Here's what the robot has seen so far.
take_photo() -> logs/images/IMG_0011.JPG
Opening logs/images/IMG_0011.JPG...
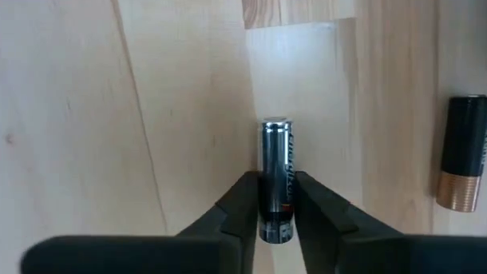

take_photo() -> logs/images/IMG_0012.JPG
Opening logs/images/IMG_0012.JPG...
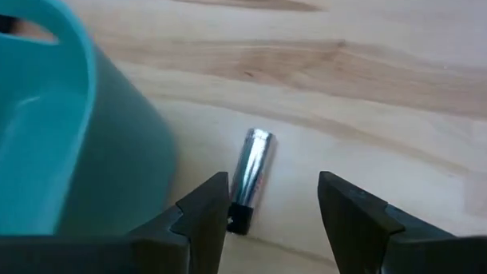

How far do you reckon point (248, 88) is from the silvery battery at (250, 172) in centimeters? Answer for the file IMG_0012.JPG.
Roughly 4.5cm.
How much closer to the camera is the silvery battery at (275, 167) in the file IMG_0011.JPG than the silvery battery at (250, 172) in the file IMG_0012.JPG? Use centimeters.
4.0cm.
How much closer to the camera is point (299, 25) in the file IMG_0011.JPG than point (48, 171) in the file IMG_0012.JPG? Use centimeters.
6.0cm.
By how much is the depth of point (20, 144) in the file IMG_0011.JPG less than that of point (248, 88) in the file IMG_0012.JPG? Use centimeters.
5.0cm.
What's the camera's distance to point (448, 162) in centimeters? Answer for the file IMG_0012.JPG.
Roughly 11.1cm.
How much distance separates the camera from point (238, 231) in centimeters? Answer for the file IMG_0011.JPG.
Roughly 6.4cm.
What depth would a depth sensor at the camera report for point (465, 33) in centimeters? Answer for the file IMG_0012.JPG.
Roughly 12.2cm.
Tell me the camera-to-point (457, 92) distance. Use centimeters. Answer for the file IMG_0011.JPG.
Roughly 10.3cm.
